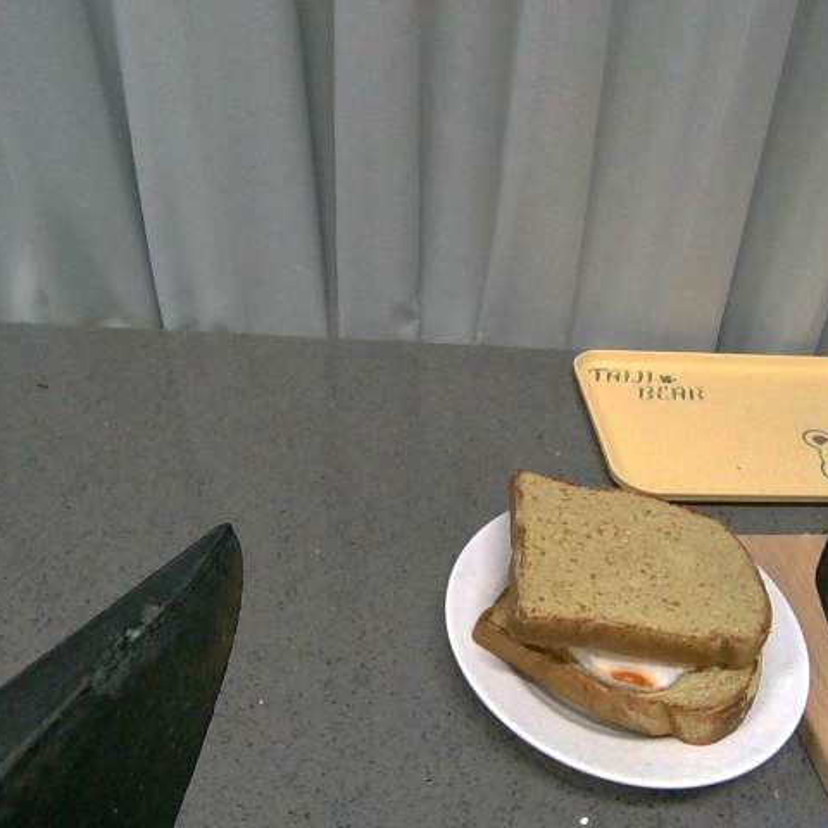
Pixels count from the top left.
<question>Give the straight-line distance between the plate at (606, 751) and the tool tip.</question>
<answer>27.2 cm</answer>
